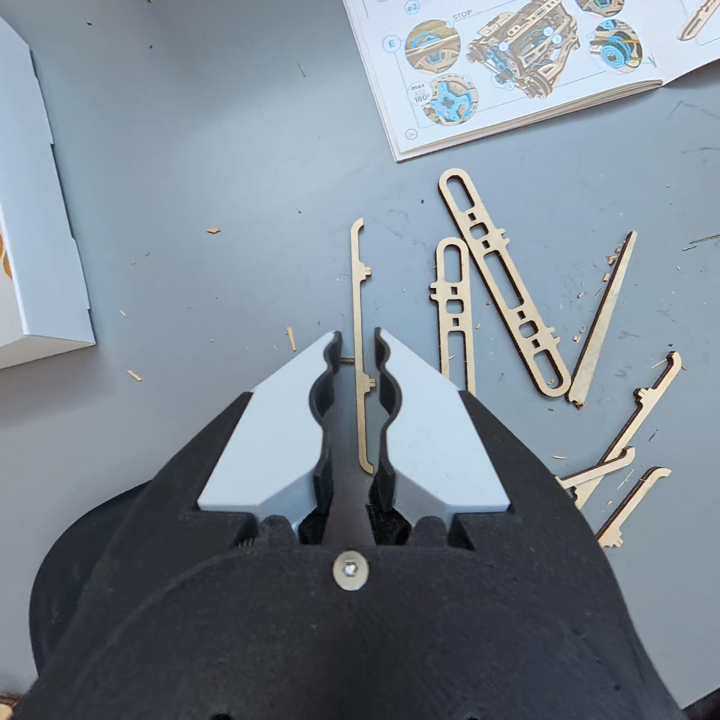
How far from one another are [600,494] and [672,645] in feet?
0.258

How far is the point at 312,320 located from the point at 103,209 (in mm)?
125

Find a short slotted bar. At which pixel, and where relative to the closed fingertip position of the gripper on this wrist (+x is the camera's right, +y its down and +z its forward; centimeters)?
(452,311), offset (4.9, -1.1, 0.6)

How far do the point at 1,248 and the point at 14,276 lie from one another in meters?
0.058

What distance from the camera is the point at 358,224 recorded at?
0.159m

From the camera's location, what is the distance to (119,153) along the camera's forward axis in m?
0.161

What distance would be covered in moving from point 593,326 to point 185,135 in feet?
0.783

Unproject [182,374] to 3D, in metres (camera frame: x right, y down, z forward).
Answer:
(-0.091, 0.007, 0.154)

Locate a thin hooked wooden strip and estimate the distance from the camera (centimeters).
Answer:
[359,296], 15.6 centimeters

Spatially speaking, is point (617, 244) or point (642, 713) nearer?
point (642, 713)

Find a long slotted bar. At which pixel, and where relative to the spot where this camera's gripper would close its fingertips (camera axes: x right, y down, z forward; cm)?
(502,280), offset (7.6, -2.8, 0.7)

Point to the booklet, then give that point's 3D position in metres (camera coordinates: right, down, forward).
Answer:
(506, 70), at (0.078, -0.154, 0.161)

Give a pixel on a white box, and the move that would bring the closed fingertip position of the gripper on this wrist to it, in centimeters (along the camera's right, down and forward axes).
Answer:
(35, 233), offset (-14.5, -4.2, -1.8)

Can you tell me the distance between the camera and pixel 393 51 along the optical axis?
0.538ft

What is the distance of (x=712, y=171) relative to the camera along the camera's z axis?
165 millimetres

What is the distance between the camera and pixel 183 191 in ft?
0.525

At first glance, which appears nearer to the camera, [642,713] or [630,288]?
[642,713]

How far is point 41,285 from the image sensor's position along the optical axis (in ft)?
0.431

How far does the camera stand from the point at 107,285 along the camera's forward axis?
0.156 metres

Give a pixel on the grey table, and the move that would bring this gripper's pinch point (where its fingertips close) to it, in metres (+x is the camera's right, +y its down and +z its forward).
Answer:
(195, 195), offset (-0.087, -0.073, 0.007)

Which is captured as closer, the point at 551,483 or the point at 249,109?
the point at 551,483

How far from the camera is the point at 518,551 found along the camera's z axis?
0.056 meters

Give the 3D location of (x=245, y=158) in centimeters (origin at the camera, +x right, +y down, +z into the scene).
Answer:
(-6.1, -10.8, 16.2)
